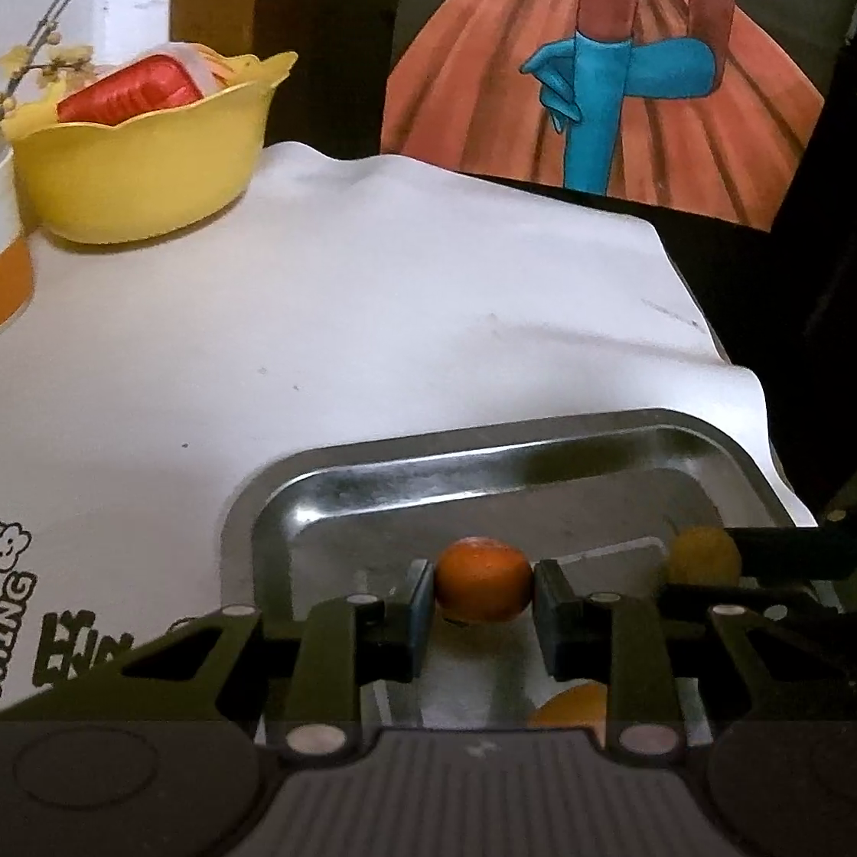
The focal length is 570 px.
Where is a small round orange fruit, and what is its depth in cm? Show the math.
Pixel: (483, 578)
Endpoints: (483, 538), (483, 622)
Apparent size = 622 - 538 = 84 px
Actual size ≈ 2.3 cm
Distance from the camera = focal length × actual size / apparent size = 570 × 2.3 / 84 = 15.6 cm
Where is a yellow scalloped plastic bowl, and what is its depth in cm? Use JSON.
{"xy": [156, 174], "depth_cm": 25.2}
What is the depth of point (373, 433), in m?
0.23
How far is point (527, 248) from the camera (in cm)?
36.3
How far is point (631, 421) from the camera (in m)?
0.22
